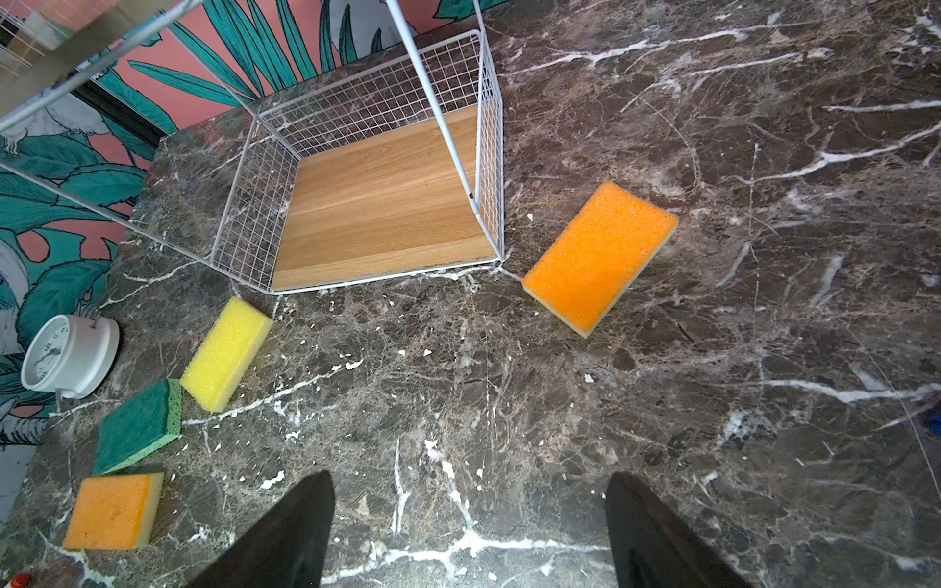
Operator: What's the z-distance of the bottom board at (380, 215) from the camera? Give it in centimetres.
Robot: 38.8 centimetres.
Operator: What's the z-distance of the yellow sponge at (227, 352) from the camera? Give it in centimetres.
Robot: 39.2 centimetres.
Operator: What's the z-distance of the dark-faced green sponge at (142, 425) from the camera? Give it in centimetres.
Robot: 40.3 centimetres.
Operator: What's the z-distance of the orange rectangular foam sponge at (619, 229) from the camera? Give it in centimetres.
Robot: 27.7 centimetres.
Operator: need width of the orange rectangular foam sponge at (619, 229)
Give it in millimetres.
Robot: 70 millimetres.
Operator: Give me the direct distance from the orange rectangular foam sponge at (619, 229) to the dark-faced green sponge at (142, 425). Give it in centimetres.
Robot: 57.5 centimetres.
